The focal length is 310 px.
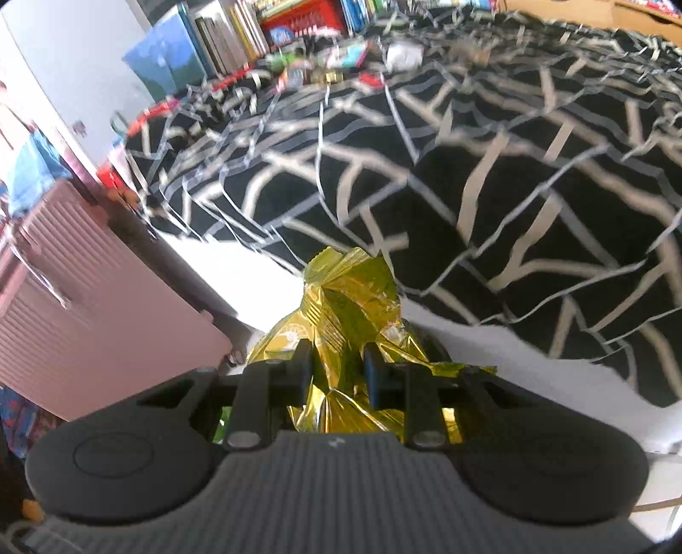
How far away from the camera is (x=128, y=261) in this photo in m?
0.642

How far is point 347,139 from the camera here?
24.9 cm

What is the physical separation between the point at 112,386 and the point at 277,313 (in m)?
0.508

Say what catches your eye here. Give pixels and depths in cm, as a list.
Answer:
- gold wrapper [341,336]: 14.8 cm
- pink ribbed cabinet [85,307]: 56.4 cm
- black blanket [426,170]: 18.8 cm

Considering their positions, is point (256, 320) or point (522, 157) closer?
point (522, 157)

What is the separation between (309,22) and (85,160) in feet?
2.093

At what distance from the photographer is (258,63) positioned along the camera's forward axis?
1.700 ft

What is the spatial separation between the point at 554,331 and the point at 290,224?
237 mm

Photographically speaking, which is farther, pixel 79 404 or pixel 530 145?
pixel 79 404

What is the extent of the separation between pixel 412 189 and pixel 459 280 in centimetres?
8.1

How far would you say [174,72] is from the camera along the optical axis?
1.738 feet

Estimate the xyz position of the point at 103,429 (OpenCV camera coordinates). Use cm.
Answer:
(-5.0, 3.4, 4.8)

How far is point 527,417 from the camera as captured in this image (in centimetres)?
5.5

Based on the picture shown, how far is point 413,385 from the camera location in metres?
0.080

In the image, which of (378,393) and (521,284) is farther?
(521,284)

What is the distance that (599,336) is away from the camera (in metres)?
0.173

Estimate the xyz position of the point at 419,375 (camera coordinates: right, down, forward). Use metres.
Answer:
(0.023, 0.030, 0.086)

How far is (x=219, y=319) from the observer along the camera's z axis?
1.030 m
